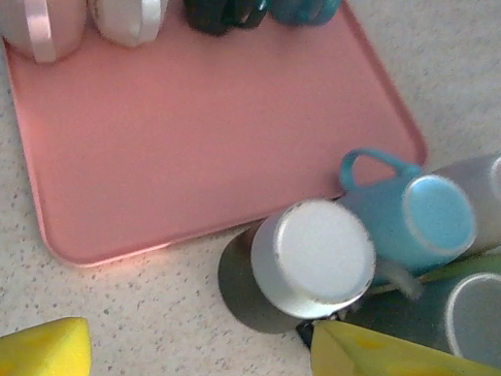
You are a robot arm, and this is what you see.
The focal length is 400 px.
I need the handle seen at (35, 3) at the pink tray seen at (189, 134). Do I move it left or right in the picture?
right
Going by the photo, to move the light blue mug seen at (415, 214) to where the handle is, would you go right or left?
left
Would the light blue mug turn out too wide for fingers spreading to 3.8in? True or false?
false
For reaching the light blue mug, does the pink tray seen at (189, 134) go up or down in the picture?
down
